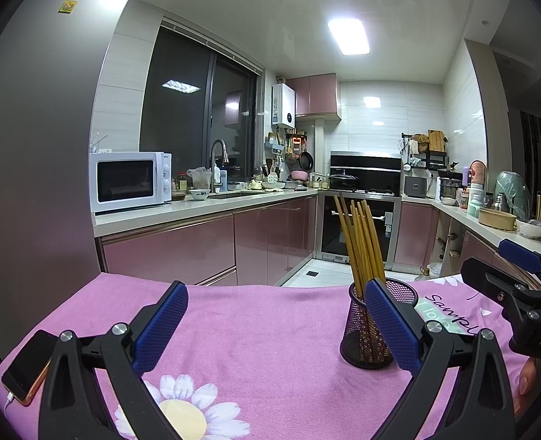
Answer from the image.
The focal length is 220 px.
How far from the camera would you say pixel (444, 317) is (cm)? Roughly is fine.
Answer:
27 centimeters
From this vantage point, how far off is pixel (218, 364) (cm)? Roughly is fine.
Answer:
22 centimeters
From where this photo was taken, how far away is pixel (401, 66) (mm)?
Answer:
1695 millimeters
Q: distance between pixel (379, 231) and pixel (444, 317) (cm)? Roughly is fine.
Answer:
192 centimeters
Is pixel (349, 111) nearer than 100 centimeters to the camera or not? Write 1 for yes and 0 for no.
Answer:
0
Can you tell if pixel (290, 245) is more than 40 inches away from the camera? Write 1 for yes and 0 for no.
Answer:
1
